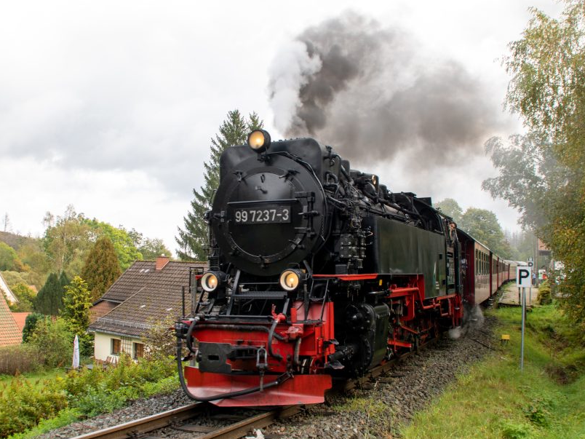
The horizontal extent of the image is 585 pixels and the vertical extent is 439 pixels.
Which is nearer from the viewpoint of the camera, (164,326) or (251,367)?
(251,367)

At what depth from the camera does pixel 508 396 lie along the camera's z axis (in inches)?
317

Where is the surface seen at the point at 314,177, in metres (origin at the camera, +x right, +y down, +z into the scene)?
(0.28, -0.55, 7.00)

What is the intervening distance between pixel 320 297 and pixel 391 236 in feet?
6.78

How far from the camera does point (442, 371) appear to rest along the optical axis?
9515 millimetres

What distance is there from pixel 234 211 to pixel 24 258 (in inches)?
2880

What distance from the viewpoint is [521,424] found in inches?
259

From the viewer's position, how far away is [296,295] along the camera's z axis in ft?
21.9

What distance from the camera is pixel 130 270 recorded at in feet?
88.8

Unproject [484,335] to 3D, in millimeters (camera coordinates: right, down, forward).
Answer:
(5138, 3130, 14593)

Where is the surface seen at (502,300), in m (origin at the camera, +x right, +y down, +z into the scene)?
(9.41, 3.63, 24.49)

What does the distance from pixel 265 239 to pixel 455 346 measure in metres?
7.15

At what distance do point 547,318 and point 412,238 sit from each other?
42.3ft

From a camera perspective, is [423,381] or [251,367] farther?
[423,381]

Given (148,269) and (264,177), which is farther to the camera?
(148,269)

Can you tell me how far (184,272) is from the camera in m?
22.0

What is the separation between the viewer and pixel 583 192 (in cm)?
1130

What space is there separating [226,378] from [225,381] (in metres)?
0.04

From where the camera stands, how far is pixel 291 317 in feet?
21.0

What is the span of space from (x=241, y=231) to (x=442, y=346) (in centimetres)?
720

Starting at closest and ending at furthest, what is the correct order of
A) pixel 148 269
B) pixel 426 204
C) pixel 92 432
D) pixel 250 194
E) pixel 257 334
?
pixel 92 432
pixel 257 334
pixel 250 194
pixel 426 204
pixel 148 269

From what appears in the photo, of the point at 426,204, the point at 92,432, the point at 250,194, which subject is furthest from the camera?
the point at 426,204

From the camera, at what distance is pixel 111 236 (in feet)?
212
